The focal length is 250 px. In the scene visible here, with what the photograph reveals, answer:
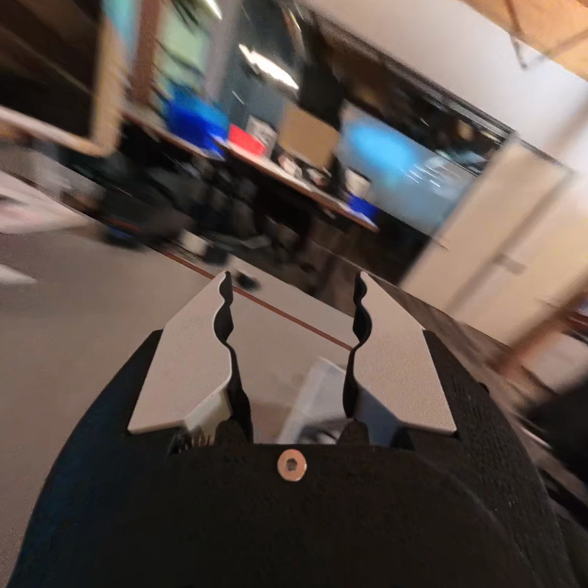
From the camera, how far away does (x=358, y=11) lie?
9.165 feet

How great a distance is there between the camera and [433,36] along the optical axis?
278.9cm

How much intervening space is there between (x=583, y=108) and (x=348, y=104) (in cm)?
267.8

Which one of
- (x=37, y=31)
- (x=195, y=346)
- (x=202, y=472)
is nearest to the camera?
(x=202, y=472)

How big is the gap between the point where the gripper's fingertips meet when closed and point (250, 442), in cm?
27.1

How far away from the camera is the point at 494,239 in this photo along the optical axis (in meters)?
3.614

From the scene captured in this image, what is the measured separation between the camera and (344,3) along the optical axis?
2780mm

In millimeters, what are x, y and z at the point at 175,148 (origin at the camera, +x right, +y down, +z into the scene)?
(-835, -1027, 1740)

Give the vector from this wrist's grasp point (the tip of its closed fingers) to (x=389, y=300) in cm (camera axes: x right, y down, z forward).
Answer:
(4.1, 1.6, -4.7)

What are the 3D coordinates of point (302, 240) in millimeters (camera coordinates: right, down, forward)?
(80, -506, 2334)

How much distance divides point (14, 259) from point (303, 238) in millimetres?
2048

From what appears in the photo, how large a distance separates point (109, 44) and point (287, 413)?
27.78 inches

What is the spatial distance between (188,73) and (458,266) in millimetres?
4781

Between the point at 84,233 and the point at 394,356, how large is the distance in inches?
25.87

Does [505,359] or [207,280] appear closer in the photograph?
[207,280]

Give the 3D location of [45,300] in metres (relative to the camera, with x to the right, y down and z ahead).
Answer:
(-0.359, 0.009, 0.357)

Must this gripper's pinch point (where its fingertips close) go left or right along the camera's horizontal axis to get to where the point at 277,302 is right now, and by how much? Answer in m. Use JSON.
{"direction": "left", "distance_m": 0.044}

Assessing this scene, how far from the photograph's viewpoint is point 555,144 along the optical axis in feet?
9.948

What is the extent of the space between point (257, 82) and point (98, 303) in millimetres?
4012

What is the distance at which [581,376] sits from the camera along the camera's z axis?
4.405ft

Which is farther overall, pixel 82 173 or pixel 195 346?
pixel 82 173

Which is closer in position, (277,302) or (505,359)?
(277,302)

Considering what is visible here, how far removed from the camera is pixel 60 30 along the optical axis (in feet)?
1.331

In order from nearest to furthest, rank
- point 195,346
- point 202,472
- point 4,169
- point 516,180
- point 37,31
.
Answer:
point 202,472 < point 195,346 < point 37,31 < point 4,169 < point 516,180

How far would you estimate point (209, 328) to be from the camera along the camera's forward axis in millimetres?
92

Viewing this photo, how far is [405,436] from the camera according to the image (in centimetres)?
6.0

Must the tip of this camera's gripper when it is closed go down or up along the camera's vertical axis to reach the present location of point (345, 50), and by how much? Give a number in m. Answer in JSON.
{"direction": "up", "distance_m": 2.974}
